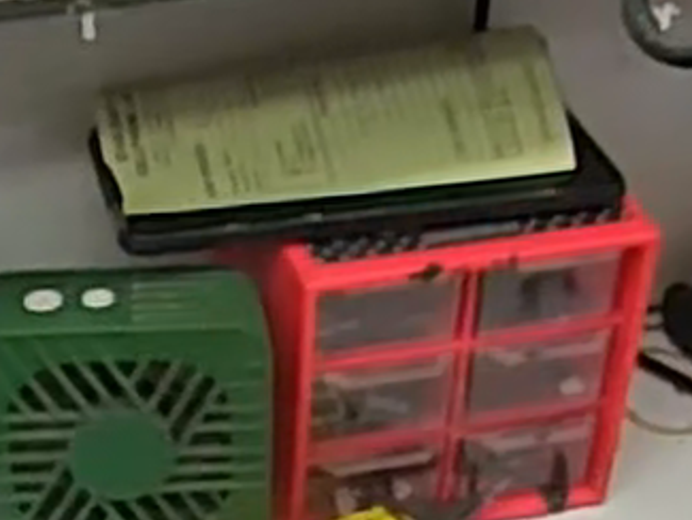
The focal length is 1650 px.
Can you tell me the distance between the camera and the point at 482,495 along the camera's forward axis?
0.590 meters

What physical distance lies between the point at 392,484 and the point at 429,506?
0.73 inches

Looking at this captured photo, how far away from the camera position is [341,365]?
549mm

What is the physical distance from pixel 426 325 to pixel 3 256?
0.148 metres

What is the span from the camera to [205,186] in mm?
529

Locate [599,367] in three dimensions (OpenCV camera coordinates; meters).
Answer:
(0.089, 0.038, 0.591)

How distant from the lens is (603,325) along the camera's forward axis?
573 mm

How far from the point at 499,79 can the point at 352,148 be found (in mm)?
57

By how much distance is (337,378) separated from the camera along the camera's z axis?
0.551 metres

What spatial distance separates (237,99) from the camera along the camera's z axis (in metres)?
0.552

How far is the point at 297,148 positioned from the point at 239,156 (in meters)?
0.019

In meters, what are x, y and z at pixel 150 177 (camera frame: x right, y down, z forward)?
(-0.064, -0.027, 0.531)

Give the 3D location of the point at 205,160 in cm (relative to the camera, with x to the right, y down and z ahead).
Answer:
(-4.6, -3.2, 53.6)

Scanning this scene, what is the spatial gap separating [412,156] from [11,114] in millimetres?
136

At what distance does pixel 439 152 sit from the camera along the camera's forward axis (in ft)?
1.792

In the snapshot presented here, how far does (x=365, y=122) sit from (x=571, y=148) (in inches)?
2.73

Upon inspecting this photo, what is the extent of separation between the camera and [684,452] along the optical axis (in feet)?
2.087

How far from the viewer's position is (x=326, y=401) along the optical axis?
1.887ft
